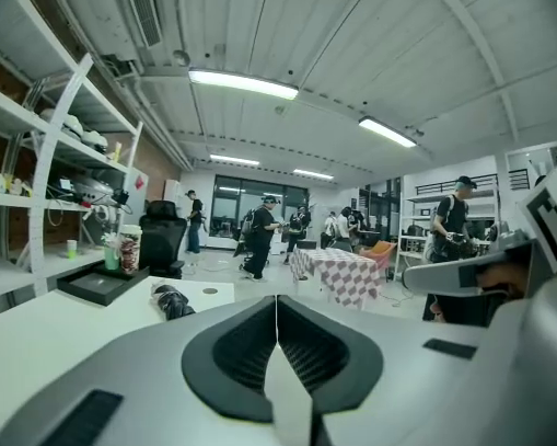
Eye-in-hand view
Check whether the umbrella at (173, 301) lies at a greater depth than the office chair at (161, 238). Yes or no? No
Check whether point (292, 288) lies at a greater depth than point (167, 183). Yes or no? No
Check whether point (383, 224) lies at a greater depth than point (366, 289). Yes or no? Yes
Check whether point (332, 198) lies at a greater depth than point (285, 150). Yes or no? Yes
